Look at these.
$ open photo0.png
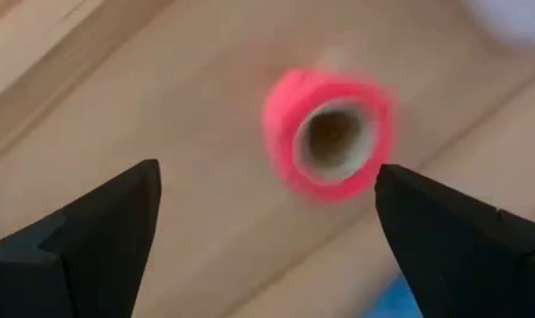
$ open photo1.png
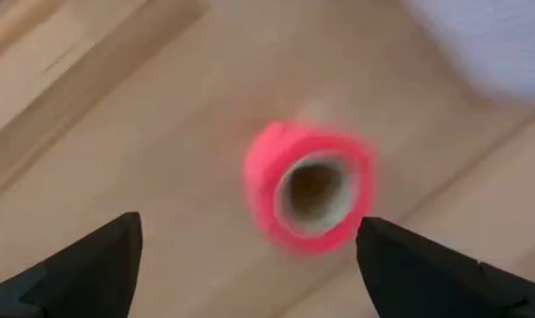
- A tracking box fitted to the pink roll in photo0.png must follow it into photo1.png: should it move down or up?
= down
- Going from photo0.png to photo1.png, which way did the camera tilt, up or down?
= up
